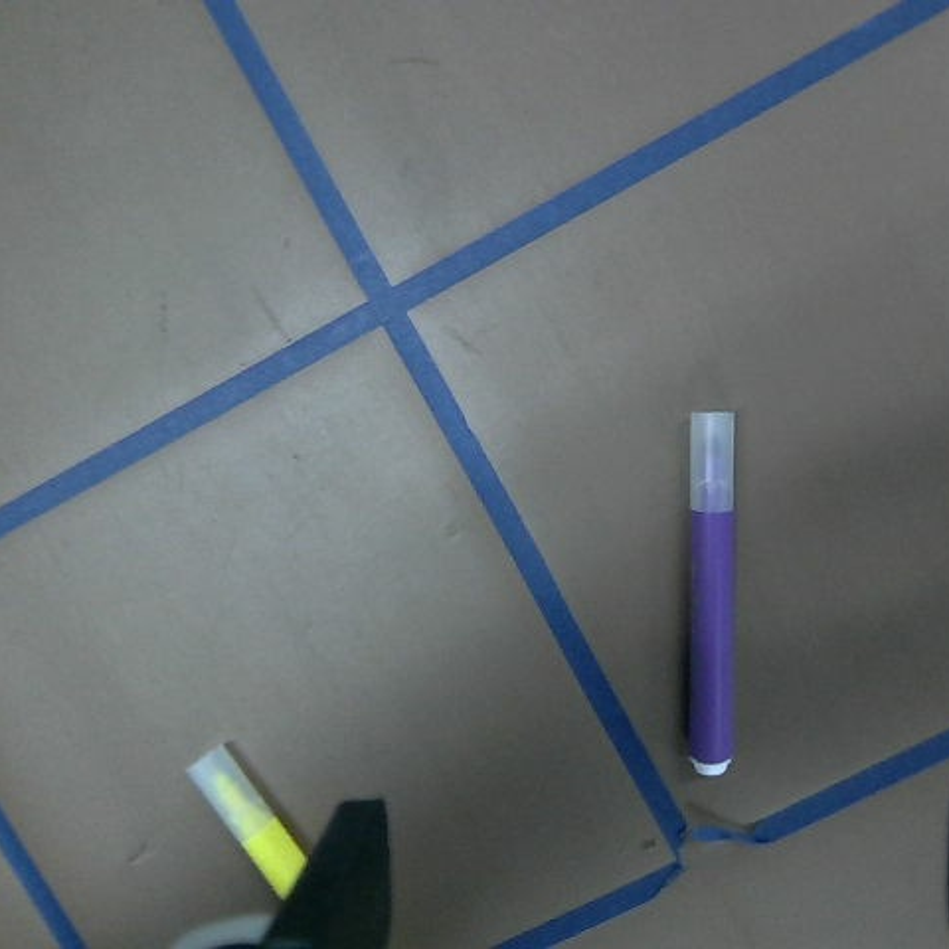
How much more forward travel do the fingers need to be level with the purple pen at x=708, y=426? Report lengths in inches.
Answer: About 5.9 inches
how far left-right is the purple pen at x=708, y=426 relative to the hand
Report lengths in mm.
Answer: Right by 23 millimetres
